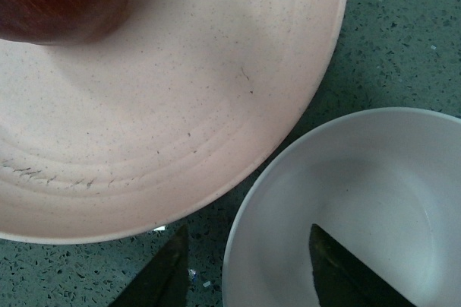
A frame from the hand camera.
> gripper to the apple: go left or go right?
left
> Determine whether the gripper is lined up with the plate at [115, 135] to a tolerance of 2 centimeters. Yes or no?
no
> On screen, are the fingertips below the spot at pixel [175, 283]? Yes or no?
no
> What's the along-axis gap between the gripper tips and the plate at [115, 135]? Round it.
6 centimeters
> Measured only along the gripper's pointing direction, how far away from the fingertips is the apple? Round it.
3 centimeters
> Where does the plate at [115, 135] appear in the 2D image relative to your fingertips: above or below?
above
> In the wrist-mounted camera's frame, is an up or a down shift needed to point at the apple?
up
